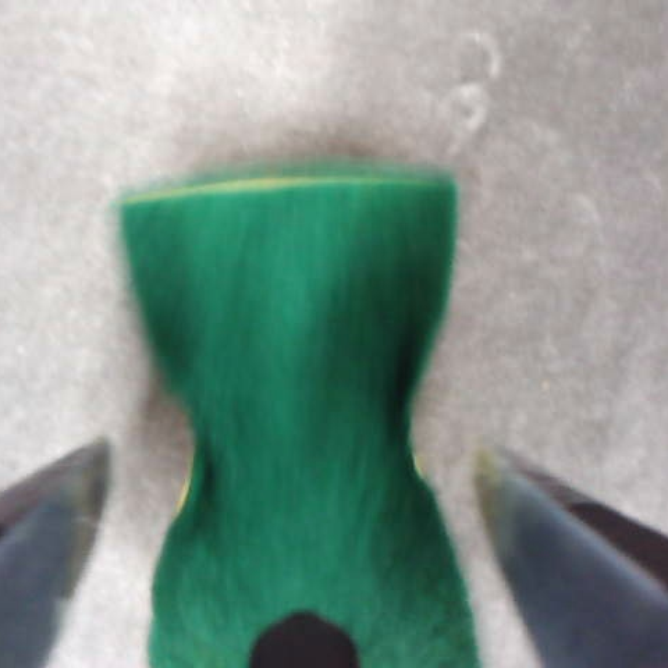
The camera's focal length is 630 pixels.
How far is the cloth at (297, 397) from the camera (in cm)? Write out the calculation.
Physical size ≈ 8.2 cm
Edges: (286, 176), (309, 611)
Size in pixels = √((309 − 286)² + (611 − 176)²) = 436 px
Depth = focal length × physical size ÷ size in pixels = 630 × 8.2 ÷ 436 = 11.8 cm
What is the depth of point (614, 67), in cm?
14.9
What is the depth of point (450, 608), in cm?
12.3
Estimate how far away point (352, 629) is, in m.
0.12
